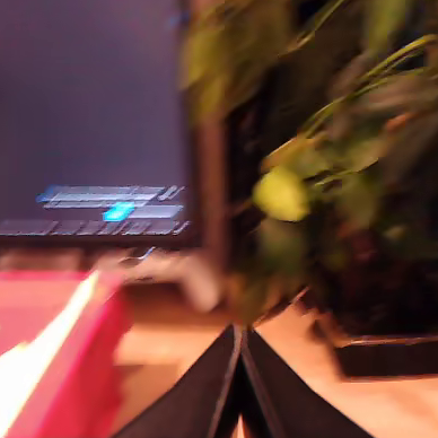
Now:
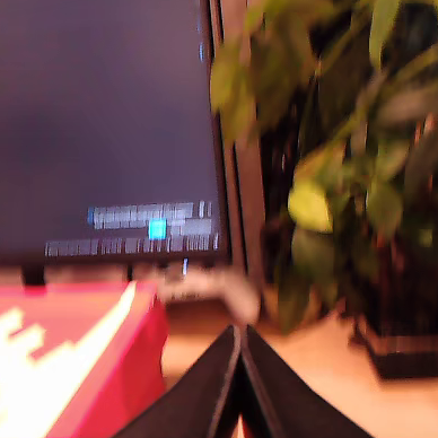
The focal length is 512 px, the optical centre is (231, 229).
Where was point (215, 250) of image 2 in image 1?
[178, 235]
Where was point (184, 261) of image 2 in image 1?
[146, 247]
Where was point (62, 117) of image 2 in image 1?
[13, 83]
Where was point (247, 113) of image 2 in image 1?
[218, 90]
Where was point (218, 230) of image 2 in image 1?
[183, 215]
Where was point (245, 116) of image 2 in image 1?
[215, 93]
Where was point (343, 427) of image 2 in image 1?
on the gripper
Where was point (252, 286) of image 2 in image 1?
[213, 272]
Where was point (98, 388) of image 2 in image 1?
[56, 392]
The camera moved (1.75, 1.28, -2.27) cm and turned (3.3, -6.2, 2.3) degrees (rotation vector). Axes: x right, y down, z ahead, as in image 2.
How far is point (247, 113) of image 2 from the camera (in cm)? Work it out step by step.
Match in image 1: (218, 90)
Lens distortion: small
Corrected for the turn = (218, 90) rotated by (-3.3, 6.2, -2.3) degrees = (268, 120)
Parallax in x = 268 - 247 = 21 px
Pixels from centre = 268 - 231 = 37 px
Depth = (focal length * move right - pixels from centre * move ahead) / parallax = (512 * 1.75 - 37 * (-2.27)) / 21 = (896 - (-83.99)) / 21 = 979.99 / 21 = 46.7 cm
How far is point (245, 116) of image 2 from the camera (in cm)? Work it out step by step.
Match in image 1: (215, 93)
Lens distortion: small
Corrected for the turn = (215, 93) rotated by (-3.3, 6.2, -2.3) degrees = (266, 124)
Parallax in x = 266 - 245 = 21 px
Pixels from centre = 266 - 231 = 35 px
Depth = (focal length * move right - pixels from centre * move ahead) / parallax = (512 * 1.75 - 35 * (-2.27)) / 21 = (896 - (-79.45)) / 21 = 975.45 / 21 = 46.5 cm
